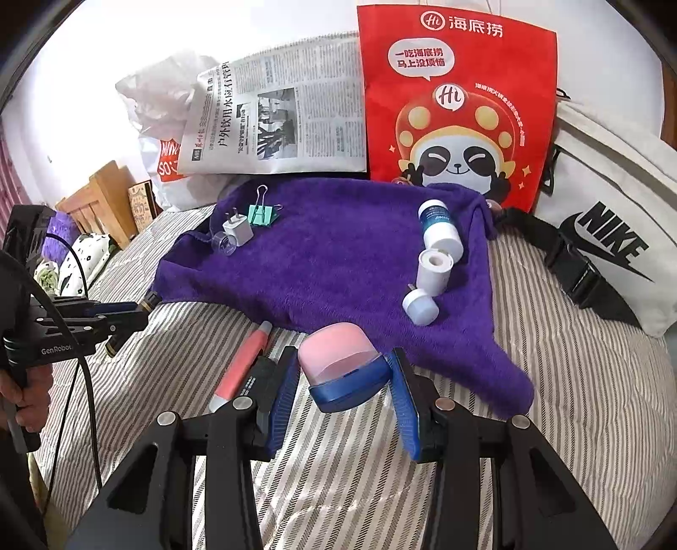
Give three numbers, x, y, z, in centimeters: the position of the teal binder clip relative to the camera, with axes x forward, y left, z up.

[32.1, 11.1, 9.6]

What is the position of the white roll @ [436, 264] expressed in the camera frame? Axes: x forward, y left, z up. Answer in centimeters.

[21.2, -7.8, 2.0]

